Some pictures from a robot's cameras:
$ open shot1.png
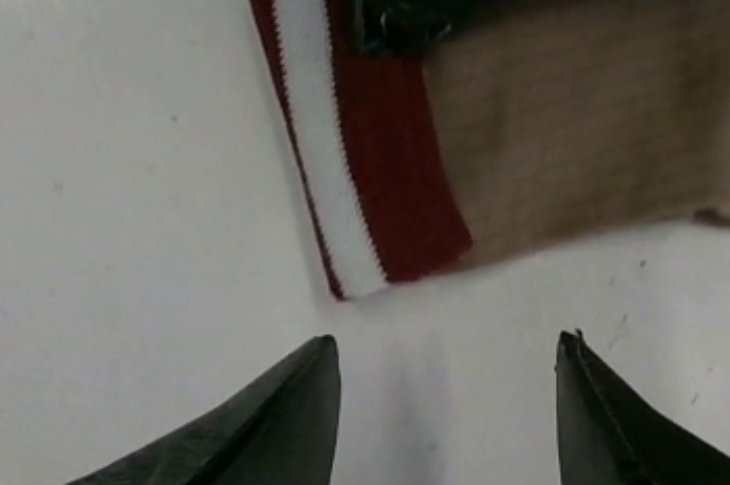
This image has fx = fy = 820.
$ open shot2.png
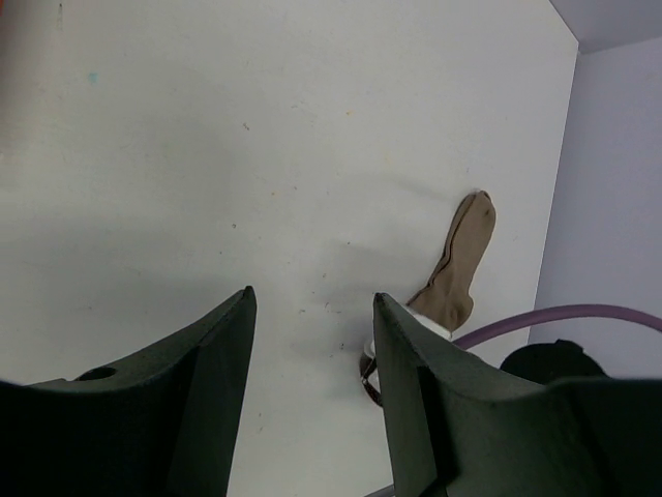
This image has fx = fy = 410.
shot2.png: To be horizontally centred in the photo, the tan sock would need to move left.
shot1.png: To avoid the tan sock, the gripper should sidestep left.
